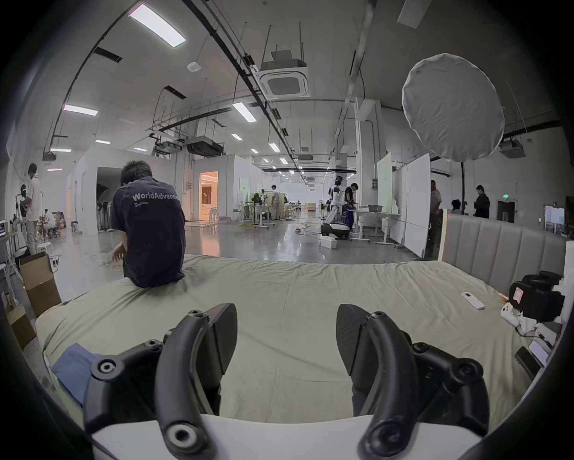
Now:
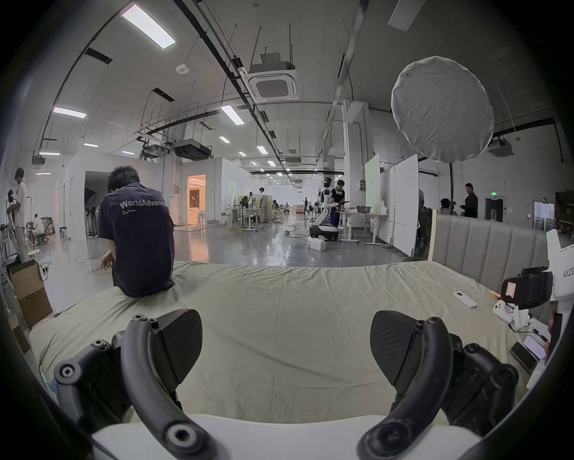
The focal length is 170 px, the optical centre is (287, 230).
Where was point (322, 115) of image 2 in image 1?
[334, 112]
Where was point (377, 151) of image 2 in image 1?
[390, 149]
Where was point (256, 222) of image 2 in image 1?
[267, 219]
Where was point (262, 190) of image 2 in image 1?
[274, 187]
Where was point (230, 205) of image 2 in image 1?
[241, 202]
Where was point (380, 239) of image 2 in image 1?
[391, 239]
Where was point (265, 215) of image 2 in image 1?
[276, 213]
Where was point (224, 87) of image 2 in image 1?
[235, 85]
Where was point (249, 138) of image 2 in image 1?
[261, 135]
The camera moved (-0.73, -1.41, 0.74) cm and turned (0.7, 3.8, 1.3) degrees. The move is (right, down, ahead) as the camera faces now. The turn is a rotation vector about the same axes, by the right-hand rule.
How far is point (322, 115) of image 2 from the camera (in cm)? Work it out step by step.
Same point in image 1: (334, 112)
Lens distortion: too large to triangulate
Depth ≈ 570.9 cm
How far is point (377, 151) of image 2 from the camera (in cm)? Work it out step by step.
Same point in image 1: (390, 149)
Lens distortion: too large to triangulate
Depth ≈ 554.1 cm
